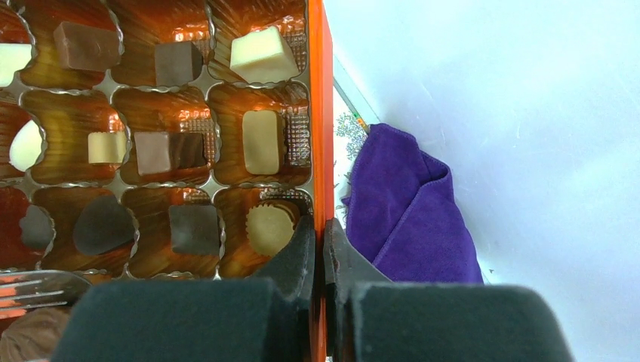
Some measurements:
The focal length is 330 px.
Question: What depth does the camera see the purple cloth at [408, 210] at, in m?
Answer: 0.373 metres

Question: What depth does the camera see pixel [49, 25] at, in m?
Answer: 0.160 metres

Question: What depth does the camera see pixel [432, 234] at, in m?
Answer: 0.355 metres

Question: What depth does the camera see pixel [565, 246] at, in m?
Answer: 0.333 metres

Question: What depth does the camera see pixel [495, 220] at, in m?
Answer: 0.388 metres

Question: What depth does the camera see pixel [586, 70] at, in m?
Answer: 0.237 metres

